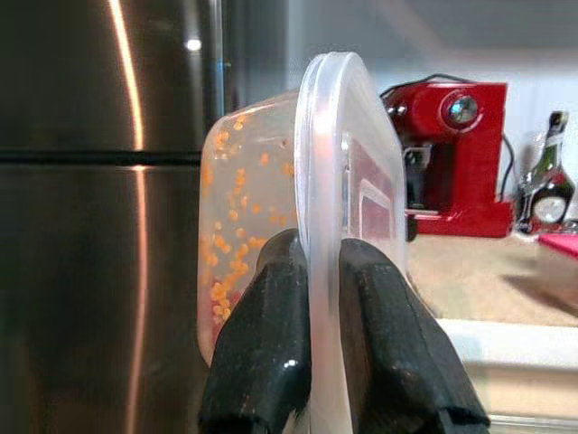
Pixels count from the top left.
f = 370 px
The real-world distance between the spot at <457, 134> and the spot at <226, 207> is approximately 61.0 centimeters.
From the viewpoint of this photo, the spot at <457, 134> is 64.5 centimeters away.
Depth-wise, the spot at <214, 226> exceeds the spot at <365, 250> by 6.0 centimeters.
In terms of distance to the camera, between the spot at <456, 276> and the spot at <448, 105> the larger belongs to the spot at <448, 105>.
